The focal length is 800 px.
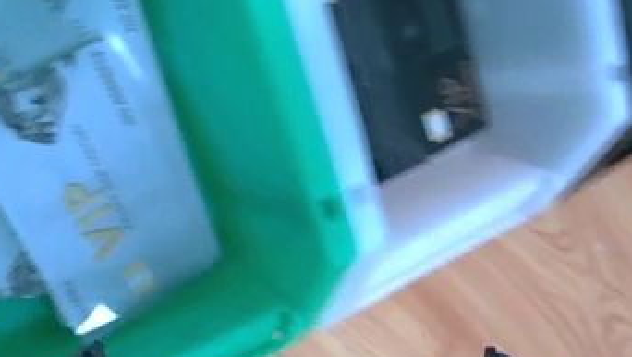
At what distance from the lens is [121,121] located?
259 mm

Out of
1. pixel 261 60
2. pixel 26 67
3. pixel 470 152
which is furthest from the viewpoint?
pixel 470 152

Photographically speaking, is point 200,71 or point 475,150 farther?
point 475,150

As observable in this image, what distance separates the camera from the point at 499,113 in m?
0.325

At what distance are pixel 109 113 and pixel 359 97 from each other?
0.306 feet

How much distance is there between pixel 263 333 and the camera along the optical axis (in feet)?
0.855

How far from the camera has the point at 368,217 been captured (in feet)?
0.768

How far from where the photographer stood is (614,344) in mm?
414

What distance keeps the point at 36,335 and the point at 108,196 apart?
0.172 feet

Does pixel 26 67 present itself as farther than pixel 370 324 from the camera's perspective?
No

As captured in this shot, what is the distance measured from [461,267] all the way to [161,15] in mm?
174

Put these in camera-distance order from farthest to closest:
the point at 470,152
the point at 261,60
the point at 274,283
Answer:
the point at 470,152, the point at 274,283, the point at 261,60

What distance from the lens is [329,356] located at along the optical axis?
32.6cm

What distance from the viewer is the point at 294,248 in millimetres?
246

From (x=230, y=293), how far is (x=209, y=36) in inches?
3.40

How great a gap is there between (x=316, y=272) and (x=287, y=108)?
0.052 m

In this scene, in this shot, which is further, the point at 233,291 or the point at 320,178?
the point at 233,291

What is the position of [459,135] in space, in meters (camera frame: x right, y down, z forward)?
(0.057, -0.016, 0.324)

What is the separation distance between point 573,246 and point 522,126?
0.100m

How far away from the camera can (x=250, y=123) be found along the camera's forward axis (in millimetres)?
237

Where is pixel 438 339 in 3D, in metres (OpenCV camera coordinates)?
(0.055, 0.072, 0.354)

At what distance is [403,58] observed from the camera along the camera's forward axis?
0.309 m

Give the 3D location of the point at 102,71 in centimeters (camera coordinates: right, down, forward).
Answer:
(-6.7, -3.3, 25.5)
